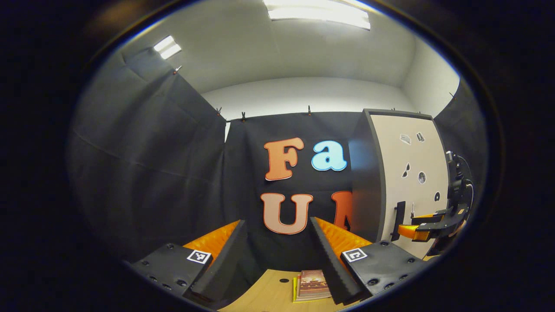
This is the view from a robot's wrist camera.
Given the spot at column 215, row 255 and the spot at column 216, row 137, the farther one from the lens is the spot at column 216, row 137.
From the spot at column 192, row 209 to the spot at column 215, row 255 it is 687 mm.
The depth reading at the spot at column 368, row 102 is 1584 mm.
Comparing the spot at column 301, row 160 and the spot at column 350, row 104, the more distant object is the spot at column 350, row 104.
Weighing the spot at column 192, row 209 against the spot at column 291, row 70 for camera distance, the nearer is the spot at column 192, row 209.
